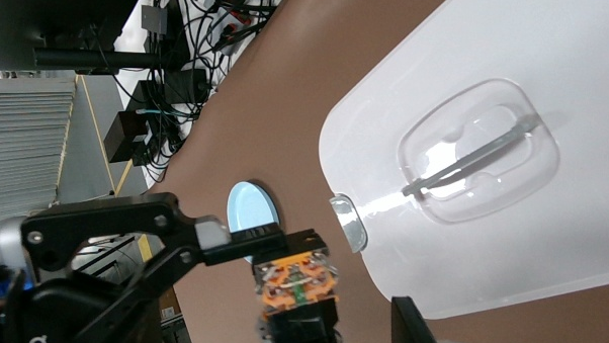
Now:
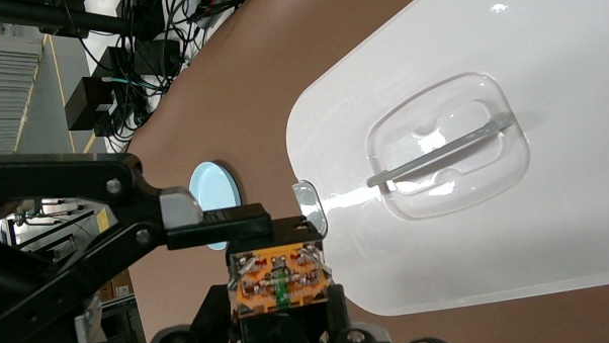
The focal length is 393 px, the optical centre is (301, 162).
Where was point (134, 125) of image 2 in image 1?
[169, 153]
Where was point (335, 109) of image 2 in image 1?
[364, 124]
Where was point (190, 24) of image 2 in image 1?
[215, 53]
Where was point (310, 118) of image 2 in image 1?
[340, 135]
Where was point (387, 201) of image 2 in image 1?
[424, 208]
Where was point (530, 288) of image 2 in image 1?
[574, 283]
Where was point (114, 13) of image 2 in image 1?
[142, 49]
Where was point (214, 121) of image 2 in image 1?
[246, 143]
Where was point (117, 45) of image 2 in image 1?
[148, 78]
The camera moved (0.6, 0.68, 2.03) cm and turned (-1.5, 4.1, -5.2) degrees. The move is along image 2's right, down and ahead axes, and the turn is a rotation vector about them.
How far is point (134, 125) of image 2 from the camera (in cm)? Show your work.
In image 1: (169, 153)
Lens distortion: small
Corrected for the turn = (169, 153) rotated by (1.5, -4.1, 5.2) degrees = (139, 129)
Parallax in x = 139 − 134 = 5 px, too small to triangulate
Depth by eye ≈ 110.7 cm
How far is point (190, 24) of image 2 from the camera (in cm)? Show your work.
In image 1: (215, 53)
Lens distortion: small
Corrected for the turn = (215, 53) rotated by (1.5, -4.1, 5.2) degrees = (195, 31)
Parallax in y = 31 − 24 = 7 px, too small to triangulate
Depth by eye ≈ 84.7 cm
